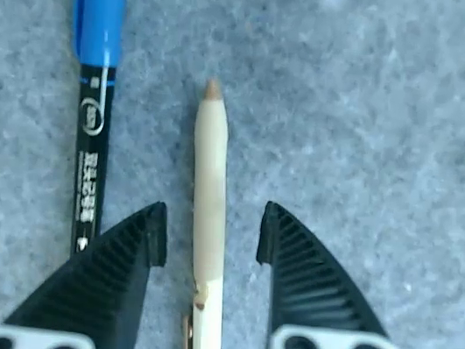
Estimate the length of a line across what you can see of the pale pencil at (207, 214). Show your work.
Physical size ≈ 1.1 cm
Endpoints: (193, 214), (225, 215)
Size in the image = √((225 - 193)² + (215 - 214)²) = 32 px
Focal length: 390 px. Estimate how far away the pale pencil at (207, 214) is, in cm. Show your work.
Distance = focal length × physical size / size in the image = 390 × 1.1 / 32 = 13.4 cm
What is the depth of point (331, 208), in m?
0.140
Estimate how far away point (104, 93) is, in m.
0.121
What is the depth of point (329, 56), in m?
0.127
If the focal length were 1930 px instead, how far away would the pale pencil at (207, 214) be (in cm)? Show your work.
Distance = focal length × physical size / size in the image = 1930 × 1.1 / 32 = 66.3 cm
